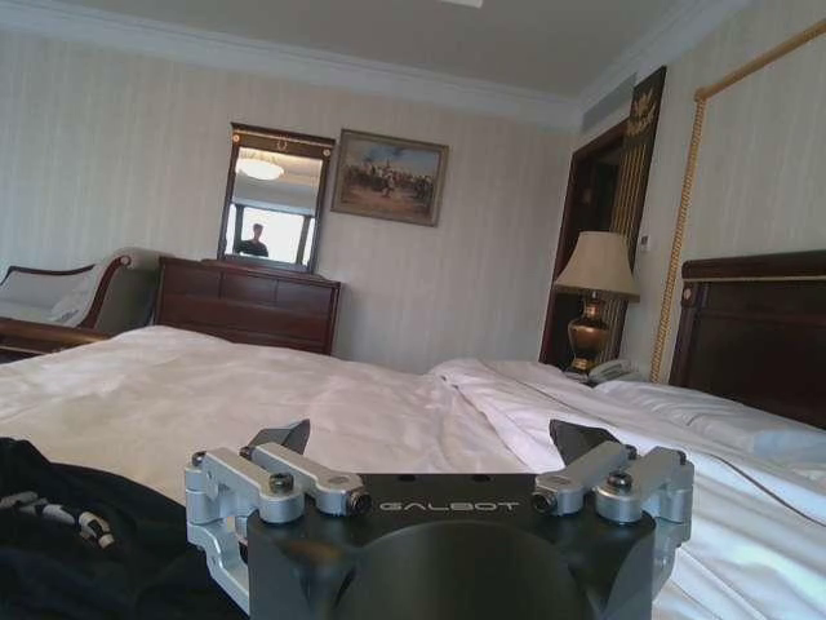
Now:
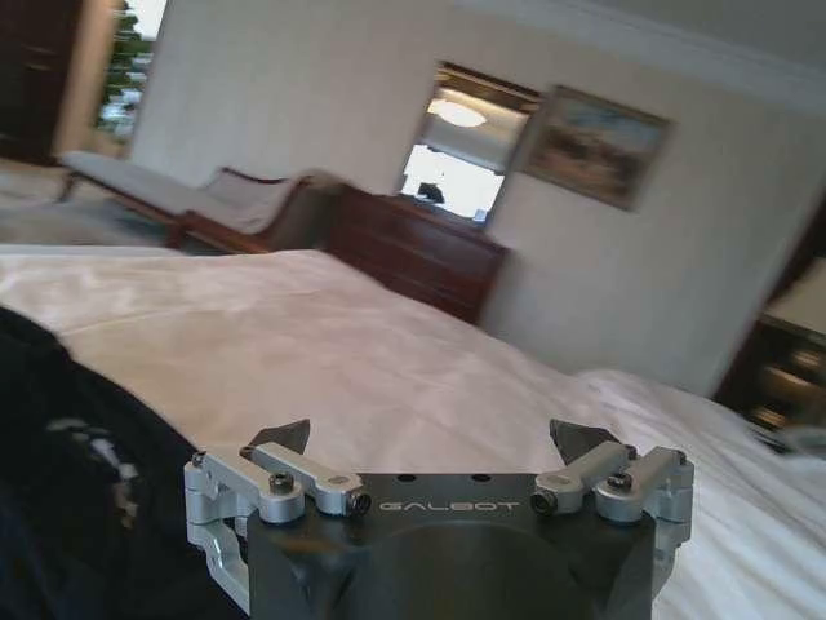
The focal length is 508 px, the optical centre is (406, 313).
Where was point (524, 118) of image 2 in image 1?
[320, 163]
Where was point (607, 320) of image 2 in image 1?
[442, 324]
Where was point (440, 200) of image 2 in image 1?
[263, 253]
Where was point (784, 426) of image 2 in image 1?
[590, 368]
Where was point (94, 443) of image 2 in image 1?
[45, 509]
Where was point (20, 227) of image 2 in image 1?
out of view
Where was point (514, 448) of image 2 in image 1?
[391, 431]
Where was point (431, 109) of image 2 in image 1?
[236, 168]
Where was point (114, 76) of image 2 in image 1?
out of view
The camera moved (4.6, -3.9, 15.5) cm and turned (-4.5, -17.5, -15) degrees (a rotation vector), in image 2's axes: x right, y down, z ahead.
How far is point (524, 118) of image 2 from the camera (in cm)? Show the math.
In image 1: (320, 163)
Lens distortion: small
With the camera's turn undone = (320, 163) rotated by (4.5, 17.5, 15) degrees = (523, 120)
Disparity in y = 120 - 118 = 2 px, too small to triangulate
Depth: about 335.4 cm
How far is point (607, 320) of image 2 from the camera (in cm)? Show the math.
In image 1: (442, 324)
Lens distortion: small
With the camera's turn undone = (442, 324) rotated by (4.5, 17.5, 15) degrees = (606, 315)
Disparity in y = 315 - 320 = -5 px, too small to triangulate
Depth: about 340.7 cm
